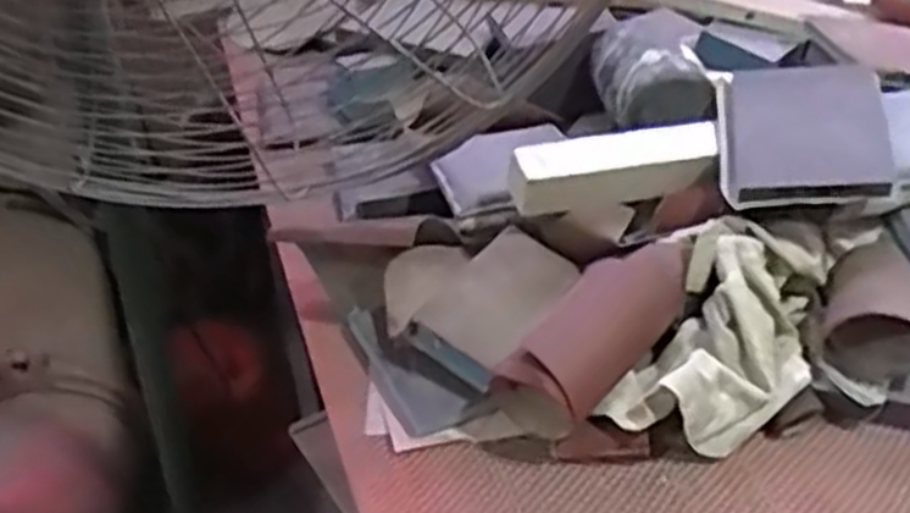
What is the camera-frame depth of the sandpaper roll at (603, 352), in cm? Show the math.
Edges: (685, 241), (513, 421)
Actual size parallel to the image plane ~ 16.8 cm
Size in pixels = sqrt((685 - 513)**2 + (421 - 241)**2) = 249 px
Focal length ~ 960 px
Distance from the camera = focal length * actual size / size in pixels = 960 * 16.8 / 249 = 64.8 cm
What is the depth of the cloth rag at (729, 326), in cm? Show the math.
Edges: (804, 224), (689, 448)
Actual size parallel to the image plane ~ 17.0 cm
Size in pixels = sqrt((804 - 689)**2 + (448 - 224)**2) = 252 px
Distance from the camera = focal length * actual size / size in pixels = 960 * 17.0 / 252 = 64.8 cm
